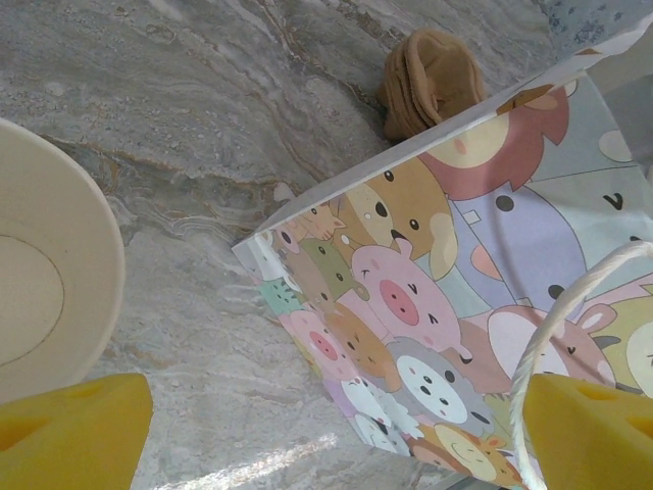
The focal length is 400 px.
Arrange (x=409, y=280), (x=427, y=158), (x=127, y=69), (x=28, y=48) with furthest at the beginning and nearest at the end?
1. (x=127, y=69)
2. (x=28, y=48)
3. (x=409, y=280)
4. (x=427, y=158)

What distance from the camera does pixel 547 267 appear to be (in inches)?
5.19

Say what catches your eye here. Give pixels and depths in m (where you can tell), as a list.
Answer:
- cream-lined cup (41, 296): 0.188 m
- white rope handle (552, 320)
- bag (449, 307): 0.174 m

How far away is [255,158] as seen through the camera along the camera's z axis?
0.345 meters

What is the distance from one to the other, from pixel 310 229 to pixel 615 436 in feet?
0.581

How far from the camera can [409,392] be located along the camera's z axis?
245mm

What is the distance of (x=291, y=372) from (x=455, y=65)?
346 millimetres

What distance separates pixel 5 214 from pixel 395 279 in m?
0.170

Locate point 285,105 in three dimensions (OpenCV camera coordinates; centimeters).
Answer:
(-4.3, -13.0, 37.2)

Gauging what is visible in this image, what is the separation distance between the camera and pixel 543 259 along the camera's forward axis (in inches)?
5.17

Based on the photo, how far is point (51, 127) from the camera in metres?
0.266

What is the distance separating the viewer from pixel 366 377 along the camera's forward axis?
0.906 ft

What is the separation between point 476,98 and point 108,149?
0.347 m

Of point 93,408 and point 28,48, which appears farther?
point 28,48

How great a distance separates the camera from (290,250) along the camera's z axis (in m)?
0.257

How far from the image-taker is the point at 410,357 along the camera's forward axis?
22.1 centimetres

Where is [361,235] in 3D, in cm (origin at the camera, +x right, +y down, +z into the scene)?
(1.5, -0.5, 19.3)

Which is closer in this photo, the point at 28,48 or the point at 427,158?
the point at 427,158
